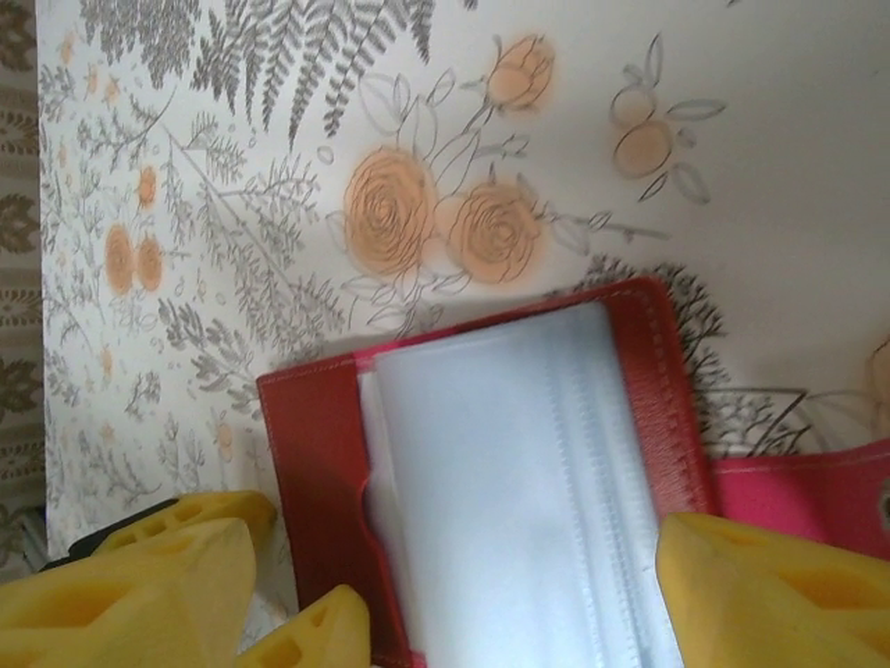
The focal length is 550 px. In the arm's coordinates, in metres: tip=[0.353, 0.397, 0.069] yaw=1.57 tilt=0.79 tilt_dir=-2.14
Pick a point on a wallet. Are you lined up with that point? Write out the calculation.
Wallet: pixel (480, 473)
Going straight down, the gripper lands at: (576, 477)
Gap right in the image: about -0.027 m
Gap up in the image: about -0.003 m
Image right, in the arm's axes = (cos(yaw), sin(yaw)) = (cos(1.57), sin(1.57)) = (0.001, 1.000)
Image up, in the arm's axes = (-sin(yaw), cos(yaw)) = (-1.000, 0.001)
Move = gap right * image right + gap up * image up = -0.027 * (0.001, 1.000) + (-0.003) * (-1.000, 0.001) = (0.003, -0.027) m
New position = tip + move = (0.353, 0.397) + (0.003, -0.027) = (0.356, 0.370) m
Distance to move = sqrt(0.003^2 + (-0.027)^2) = 0.027 m
Lined up (within 0.02 m)? 0.027 >= 0.02, so no
